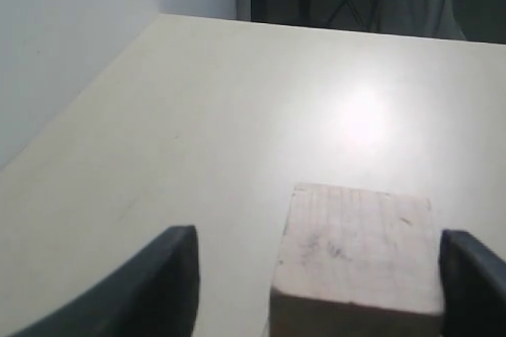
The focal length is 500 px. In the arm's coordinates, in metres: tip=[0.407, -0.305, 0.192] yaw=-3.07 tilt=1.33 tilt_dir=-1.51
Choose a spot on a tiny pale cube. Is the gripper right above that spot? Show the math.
Tiny pale cube: at (354, 271)
Spot straight below the gripper: (324, 264)
Error right in the picture: about 0.007 m
Error up in the picture: about -0.006 m
Picture right, in the arm's axes = (cos(yaw), sin(yaw)) = (cos(-3.07), sin(-3.07)) = (-0.997, -0.072)
Picture up, in the arm's axes = (-sin(yaw), cos(yaw)) = (0.072, -0.997)
Move = error right * picture right + error up * picture up = 0.007 * (-0.997, -0.072) + (-0.006) * (0.072, -0.997) = (-0.007, 0.005) m
Goal = tip + move = (0.407, -0.305) + (-0.007, 0.005) = (0.400, -0.300) m
Distance to move = sqrt((-0.007)^2 + 0.005^2) = 0.009 m
Lined up (within 0.02 m)? 0.009 < 0.02, so yes
